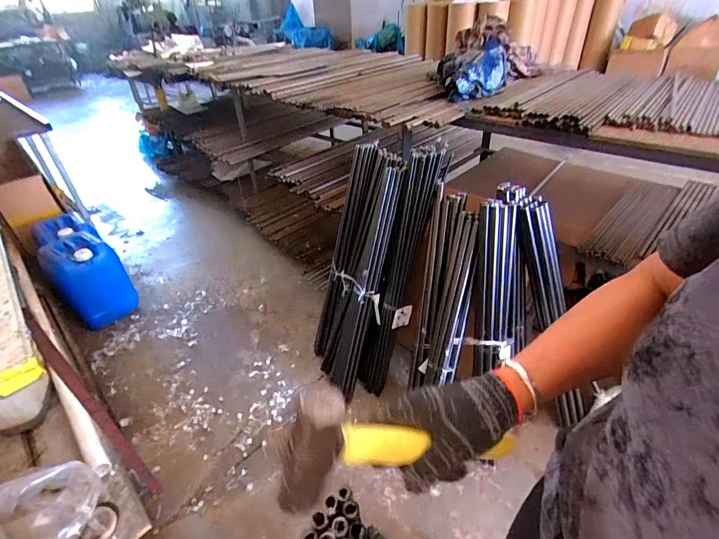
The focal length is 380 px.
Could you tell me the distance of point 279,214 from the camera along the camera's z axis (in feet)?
7.73

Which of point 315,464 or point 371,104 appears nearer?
point 315,464

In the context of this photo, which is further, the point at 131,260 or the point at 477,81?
the point at 131,260

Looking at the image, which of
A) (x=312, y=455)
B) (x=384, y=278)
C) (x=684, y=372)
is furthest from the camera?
(x=384, y=278)

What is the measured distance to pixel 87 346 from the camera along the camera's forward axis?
1.66 m

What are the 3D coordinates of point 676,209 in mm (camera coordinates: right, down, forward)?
(1218, -230, 1462)

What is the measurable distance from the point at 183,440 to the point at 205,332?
0.55 metres

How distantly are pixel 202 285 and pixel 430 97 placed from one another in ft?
4.90

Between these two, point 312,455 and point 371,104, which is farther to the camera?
point 371,104

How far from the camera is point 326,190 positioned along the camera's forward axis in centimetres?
178.5

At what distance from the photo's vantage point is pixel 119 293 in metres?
1.81

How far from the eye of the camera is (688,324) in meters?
0.23

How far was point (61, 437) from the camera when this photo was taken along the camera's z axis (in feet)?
3.81

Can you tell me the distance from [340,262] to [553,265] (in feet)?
2.45

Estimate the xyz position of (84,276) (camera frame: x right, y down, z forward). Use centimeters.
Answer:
(-120.0, 3.2, 166.1)

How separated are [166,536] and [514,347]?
118.1cm

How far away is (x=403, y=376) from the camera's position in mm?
1594

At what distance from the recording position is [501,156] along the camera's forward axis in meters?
2.11

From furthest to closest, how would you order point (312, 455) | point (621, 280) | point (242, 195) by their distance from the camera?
point (242, 195) > point (621, 280) > point (312, 455)

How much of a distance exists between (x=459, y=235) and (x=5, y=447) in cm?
149.7

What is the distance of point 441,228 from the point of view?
1.20 m

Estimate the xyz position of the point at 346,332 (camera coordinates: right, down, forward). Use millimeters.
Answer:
(-51, 250, 1510)

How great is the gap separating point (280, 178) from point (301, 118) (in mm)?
734
